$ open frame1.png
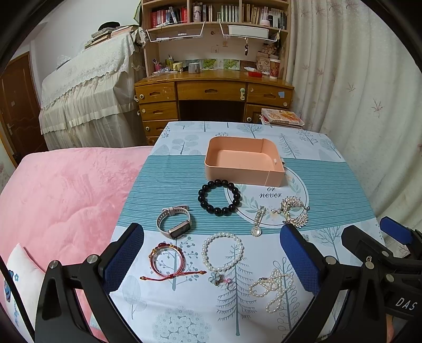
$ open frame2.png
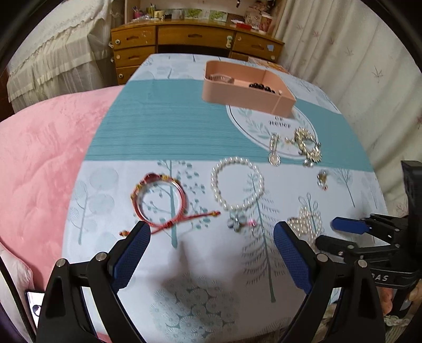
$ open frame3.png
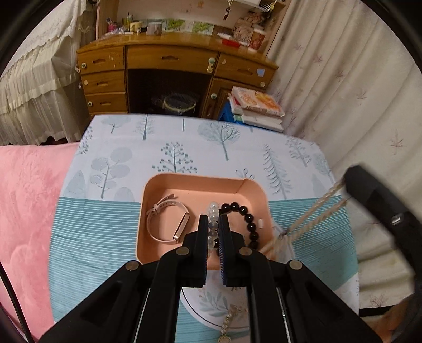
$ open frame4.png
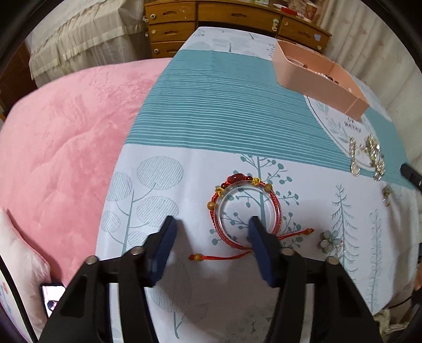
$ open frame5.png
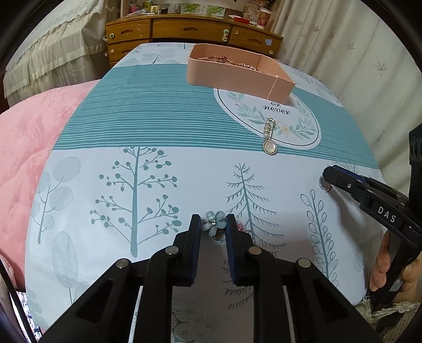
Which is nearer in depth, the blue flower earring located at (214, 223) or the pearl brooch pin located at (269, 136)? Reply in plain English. The blue flower earring located at (214, 223) and the pearl brooch pin located at (269, 136) differ in depth, and the closer of them is the blue flower earring.
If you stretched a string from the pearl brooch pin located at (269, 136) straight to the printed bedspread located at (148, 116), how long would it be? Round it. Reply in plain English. The 3D distance between the pearl brooch pin located at (269, 136) and the printed bedspread located at (148, 116) comes to 6 inches.
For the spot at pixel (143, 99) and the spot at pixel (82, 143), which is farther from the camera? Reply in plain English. Between the spot at pixel (143, 99) and the spot at pixel (82, 143), the greater distance from the camera belongs to the spot at pixel (143, 99).
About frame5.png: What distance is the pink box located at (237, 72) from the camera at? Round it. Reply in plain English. From the look of it, the pink box located at (237, 72) is 8 inches from the camera.
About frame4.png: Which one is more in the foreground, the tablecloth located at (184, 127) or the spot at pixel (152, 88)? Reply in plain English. Looking at the tablecloth located at (184, 127) and the spot at pixel (152, 88), what sits nearer the lens is the tablecloth located at (184, 127).
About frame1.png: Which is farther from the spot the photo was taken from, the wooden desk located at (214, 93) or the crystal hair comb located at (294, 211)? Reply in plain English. Out of the wooden desk located at (214, 93) and the crystal hair comb located at (294, 211), the one further from the camera is the wooden desk.
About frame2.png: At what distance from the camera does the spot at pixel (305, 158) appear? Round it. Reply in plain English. Along the camera's viewing axis, the spot at pixel (305, 158) is 10 inches out.
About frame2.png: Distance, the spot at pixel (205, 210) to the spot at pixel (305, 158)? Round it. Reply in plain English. The distance of the spot at pixel (205, 210) from the spot at pixel (305, 158) is about 8 inches.
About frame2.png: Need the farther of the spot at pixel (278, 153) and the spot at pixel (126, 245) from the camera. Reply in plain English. Between the spot at pixel (278, 153) and the spot at pixel (126, 245), the one lying at greater depth is the spot at pixel (278, 153).
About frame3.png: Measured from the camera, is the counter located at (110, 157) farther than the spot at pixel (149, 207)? Yes.
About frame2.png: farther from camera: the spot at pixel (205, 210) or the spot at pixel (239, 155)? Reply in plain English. Checking the spot at pixel (205, 210) against the spot at pixel (239, 155), the farther from the camera turns out to be the spot at pixel (239, 155).
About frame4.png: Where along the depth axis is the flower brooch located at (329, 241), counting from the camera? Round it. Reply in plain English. The flower brooch located at (329, 241) sits 5 inches from the camera.
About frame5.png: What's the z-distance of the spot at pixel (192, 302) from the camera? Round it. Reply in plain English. The spot at pixel (192, 302) has a depth from the camera of 4 inches.
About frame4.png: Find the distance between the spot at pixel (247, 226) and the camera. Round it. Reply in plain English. The range from the camera to the spot at pixel (247, 226) is 5 inches.
